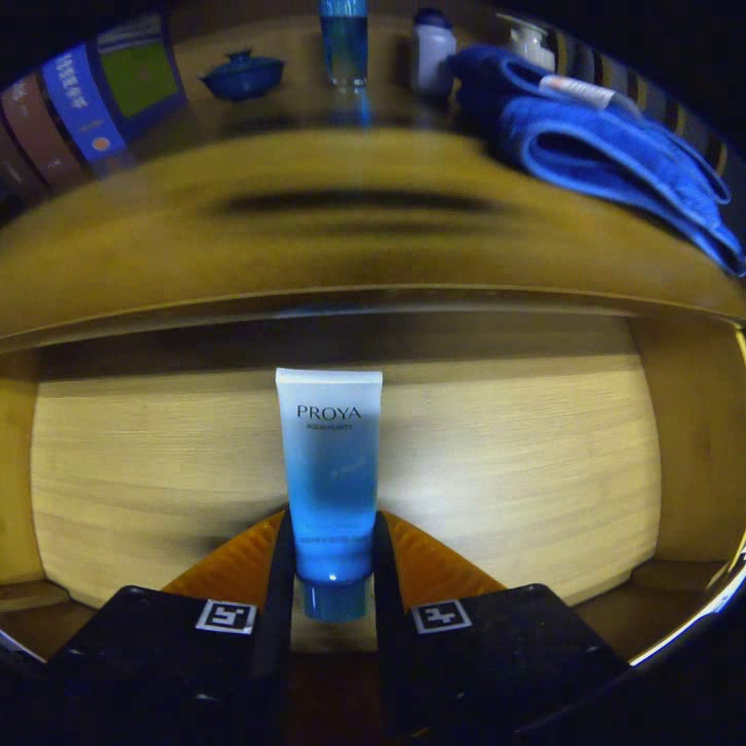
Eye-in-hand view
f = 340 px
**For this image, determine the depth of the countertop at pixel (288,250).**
8.2 cm

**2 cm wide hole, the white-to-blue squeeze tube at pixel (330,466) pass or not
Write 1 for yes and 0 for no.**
0

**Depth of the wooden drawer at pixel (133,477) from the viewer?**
17.9 cm

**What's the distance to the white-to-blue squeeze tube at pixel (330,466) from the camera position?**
11.6 cm

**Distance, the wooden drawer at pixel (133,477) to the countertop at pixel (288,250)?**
18.5 cm

